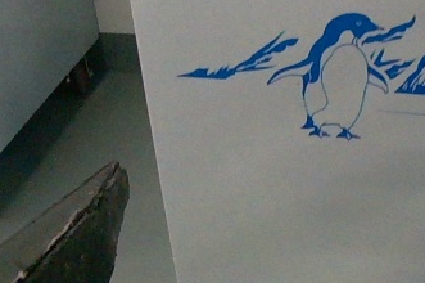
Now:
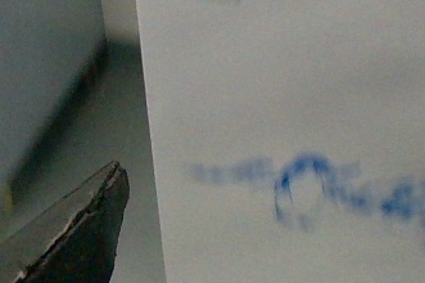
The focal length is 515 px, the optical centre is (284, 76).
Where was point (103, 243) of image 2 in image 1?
on the gripper
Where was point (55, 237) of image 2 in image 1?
on the gripper
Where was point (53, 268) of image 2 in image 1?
on the gripper
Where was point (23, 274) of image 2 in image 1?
on the gripper
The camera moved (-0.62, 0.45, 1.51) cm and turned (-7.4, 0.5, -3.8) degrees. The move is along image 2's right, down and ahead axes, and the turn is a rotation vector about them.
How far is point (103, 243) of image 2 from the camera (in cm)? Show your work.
Match in image 1: it moves with the camera, so can't triangulate
Depth by eye ≈ 8.9 cm
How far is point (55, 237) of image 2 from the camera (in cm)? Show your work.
Match in image 1: it moves with the camera, so can't triangulate
Depth by eye ≈ 7.6 cm
